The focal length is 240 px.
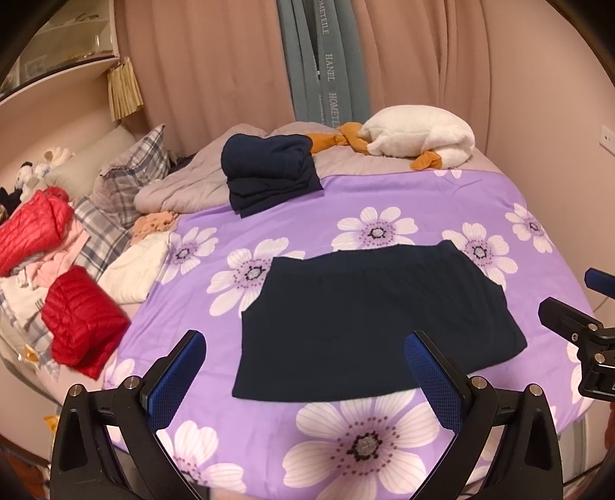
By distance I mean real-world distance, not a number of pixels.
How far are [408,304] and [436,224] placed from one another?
31.4 centimetres

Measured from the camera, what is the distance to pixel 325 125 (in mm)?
1254

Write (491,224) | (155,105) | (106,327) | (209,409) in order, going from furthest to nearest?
1. (155,105)
2. (491,224)
3. (106,327)
4. (209,409)

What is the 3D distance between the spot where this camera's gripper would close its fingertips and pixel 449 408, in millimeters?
87

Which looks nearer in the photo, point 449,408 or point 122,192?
point 449,408

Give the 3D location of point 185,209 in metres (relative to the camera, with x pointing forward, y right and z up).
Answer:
(0.803, -0.460, 0.206)

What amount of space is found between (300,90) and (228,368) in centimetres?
134.6

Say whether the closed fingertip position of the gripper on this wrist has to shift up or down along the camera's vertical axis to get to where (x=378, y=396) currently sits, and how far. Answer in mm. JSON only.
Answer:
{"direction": "down", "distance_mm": 172}

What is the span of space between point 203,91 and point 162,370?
1530 mm

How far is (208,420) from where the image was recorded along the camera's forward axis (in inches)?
12.15

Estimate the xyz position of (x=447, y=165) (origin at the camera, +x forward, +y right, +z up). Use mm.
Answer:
(708, 517, 359)

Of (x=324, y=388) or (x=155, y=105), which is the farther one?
(x=155, y=105)

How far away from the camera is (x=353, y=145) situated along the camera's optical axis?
868mm

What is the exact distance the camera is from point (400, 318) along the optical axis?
396mm

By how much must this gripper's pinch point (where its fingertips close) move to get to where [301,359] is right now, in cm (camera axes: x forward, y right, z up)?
(24.7, -0.8, -12.5)

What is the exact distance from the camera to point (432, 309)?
1.280 feet

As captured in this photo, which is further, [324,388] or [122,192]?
[122,192]

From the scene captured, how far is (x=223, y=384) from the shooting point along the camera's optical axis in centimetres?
36.1

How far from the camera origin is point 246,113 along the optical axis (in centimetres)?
119.1

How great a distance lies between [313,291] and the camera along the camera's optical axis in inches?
18.47

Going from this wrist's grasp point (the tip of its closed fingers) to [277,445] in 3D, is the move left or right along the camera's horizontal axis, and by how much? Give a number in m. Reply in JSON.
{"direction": "left", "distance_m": 0.044}

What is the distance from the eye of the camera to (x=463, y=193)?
0.659 metres

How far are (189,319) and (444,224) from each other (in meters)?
0.702

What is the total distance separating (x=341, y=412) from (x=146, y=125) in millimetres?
1812

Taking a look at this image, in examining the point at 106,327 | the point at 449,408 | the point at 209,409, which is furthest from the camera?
the point at 106,327

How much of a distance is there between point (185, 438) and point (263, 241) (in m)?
0.511

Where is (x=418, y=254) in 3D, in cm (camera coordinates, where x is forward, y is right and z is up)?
(49.5, 25.1, 2.2)
